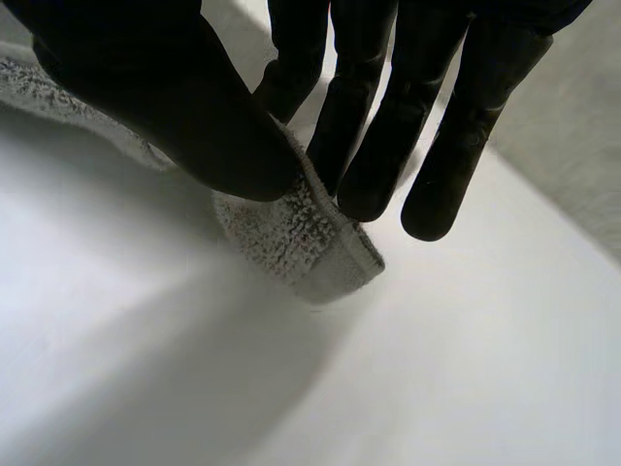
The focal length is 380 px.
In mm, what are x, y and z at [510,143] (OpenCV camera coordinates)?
(326, -139, 607)

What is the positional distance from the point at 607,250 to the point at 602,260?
44mm

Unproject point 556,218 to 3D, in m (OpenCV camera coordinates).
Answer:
(0.376, -0.016, 0.571)

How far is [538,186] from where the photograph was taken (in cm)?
60.5

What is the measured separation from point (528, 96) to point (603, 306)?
1.040 feet

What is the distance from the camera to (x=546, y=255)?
468 mm

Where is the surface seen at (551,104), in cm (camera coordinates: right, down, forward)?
(36.0, -18.5, 55.7)

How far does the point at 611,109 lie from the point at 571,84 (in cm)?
6.2

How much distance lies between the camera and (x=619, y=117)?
0.518m

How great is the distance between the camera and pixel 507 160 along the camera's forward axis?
0.619 meters

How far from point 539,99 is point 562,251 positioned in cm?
23.2

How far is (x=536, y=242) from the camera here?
47.9 cm

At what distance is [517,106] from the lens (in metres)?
0.584

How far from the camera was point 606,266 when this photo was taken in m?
0.543

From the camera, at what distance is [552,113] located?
22.06 inches

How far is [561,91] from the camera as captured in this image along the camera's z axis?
545 millimetres

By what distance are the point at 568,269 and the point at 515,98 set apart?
0.273 meters
